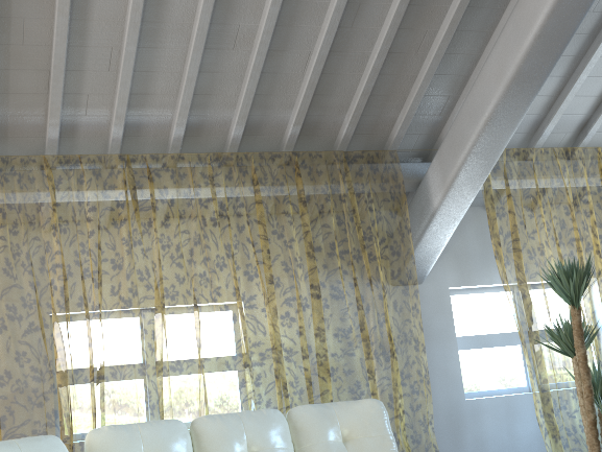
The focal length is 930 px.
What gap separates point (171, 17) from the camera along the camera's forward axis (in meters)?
5.60

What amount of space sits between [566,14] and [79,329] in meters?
8.03

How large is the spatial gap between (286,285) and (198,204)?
1.77 metres

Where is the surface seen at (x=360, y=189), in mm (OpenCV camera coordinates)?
(792, -492, 12434)

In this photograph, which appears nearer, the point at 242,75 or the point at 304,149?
the point at 242,75

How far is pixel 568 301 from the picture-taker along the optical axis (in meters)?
6.00

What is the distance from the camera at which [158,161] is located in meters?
12.2

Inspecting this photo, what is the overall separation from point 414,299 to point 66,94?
7193 mm

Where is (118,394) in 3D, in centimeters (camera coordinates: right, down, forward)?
(-225, 207, 1139)

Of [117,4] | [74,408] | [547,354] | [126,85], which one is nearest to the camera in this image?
[117,4]

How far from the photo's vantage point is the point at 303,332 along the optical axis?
15.6 metres

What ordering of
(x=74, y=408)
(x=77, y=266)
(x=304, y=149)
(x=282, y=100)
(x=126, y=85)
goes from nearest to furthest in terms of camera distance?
(x=126, y=85) → (x=282, y=100) → (x=304, y=149) → (x=74, y=408) → (x=77, y=266)

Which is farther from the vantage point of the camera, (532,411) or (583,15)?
(532,411)

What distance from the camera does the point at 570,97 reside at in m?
7.13

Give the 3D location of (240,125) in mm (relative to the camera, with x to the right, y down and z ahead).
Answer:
(-425, -703, 6452)

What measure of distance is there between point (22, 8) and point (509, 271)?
9.31 m

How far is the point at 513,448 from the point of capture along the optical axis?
25.6ft

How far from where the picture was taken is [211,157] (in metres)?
12.3

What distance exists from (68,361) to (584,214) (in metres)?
7.36

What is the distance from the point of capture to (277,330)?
15826 millimetres

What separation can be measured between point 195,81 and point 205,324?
6250mm

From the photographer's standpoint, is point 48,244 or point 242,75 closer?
point 242,75

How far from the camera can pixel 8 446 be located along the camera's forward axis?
389 cm
